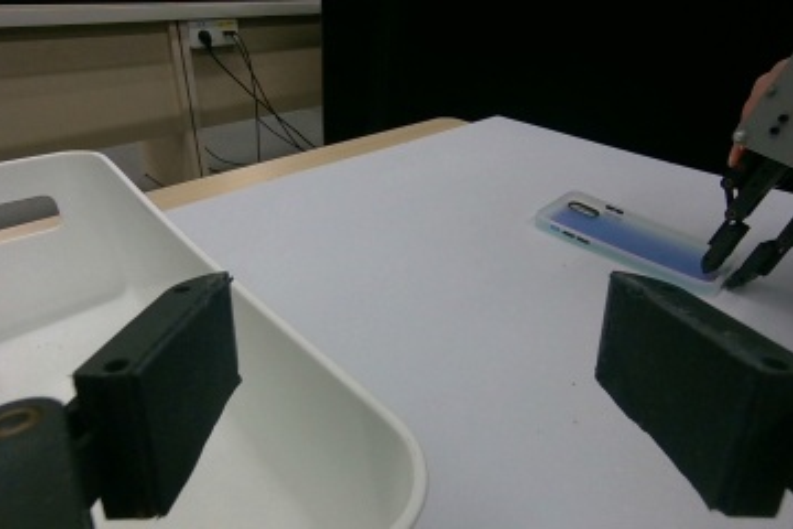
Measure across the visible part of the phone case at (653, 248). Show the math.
Real span ≈ 15.2 cm
Opposite edges: (548, 205), (723, 277)
Span in the image = √((723 - 548)² + (277 - 205)²) = 189 px
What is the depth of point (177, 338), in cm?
7.2
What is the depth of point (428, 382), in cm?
26.0
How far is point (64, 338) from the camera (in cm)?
27.6
